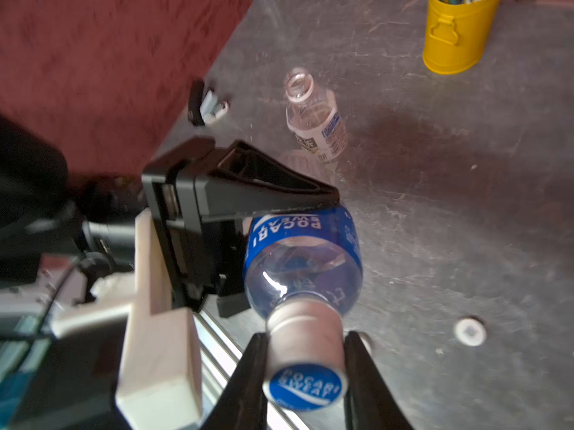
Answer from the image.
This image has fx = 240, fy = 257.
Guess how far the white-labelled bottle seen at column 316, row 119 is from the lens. Approximately 264 mm.
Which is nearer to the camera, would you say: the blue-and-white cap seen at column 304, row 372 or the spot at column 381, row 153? The blue-and-white cap seen at column 304, row 372.
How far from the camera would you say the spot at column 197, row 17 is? Approximately 639 mm.
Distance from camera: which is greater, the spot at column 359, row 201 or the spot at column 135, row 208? The spot at column 359, row 201.
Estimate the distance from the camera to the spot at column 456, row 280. Approximately 315 mm.
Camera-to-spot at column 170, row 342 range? Approximately 87 mm.
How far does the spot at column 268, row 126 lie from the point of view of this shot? Approximately 523 mm.
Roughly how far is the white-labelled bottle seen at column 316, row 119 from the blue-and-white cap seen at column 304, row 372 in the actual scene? Approximately 238 mm.
